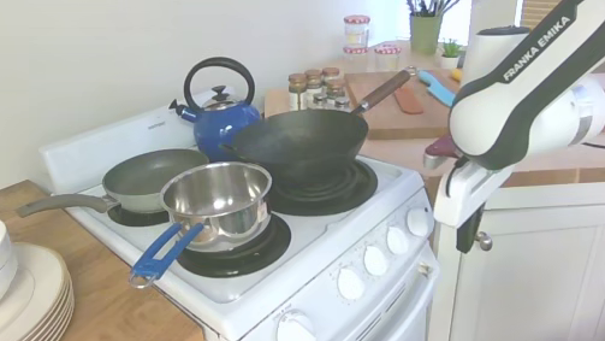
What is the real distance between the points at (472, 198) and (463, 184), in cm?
4.7
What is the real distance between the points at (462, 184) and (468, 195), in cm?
3.6
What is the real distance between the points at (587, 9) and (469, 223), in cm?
38.8
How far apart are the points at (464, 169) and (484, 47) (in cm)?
16.2
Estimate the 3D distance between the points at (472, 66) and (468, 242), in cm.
28.3
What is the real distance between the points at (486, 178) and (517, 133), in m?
0.218
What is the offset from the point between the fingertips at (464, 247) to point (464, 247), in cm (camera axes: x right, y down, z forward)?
-0.5, -0.3, -1.0
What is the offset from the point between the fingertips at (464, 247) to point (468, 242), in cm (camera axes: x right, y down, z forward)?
-0.3, -1.3, -2.1
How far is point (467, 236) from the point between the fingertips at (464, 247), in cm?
3.4
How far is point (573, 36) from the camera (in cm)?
41.7
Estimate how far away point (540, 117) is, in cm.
48.0
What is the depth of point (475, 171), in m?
0.631
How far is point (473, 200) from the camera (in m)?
0.651
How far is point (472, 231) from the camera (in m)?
0.711
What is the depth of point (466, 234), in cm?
71.9
